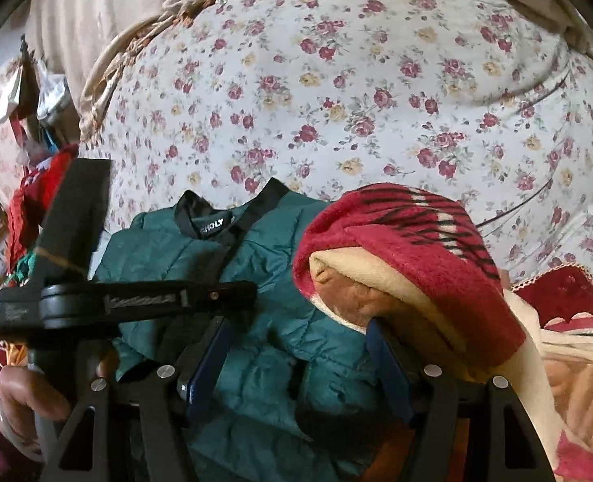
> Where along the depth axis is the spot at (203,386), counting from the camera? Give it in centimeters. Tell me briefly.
The spot at (203,386) sits about 7 centimeters away.
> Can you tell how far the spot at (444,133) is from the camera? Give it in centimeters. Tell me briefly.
The camera is 25 centimeters from the spot at (444,133).
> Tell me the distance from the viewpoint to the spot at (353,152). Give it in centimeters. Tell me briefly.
About 29 centimeters.
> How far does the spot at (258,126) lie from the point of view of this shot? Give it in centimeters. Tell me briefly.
The camera is 33 centimeters from the spot at (258,126).
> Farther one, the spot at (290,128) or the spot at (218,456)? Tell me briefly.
The spot at (290,128) is deeper.
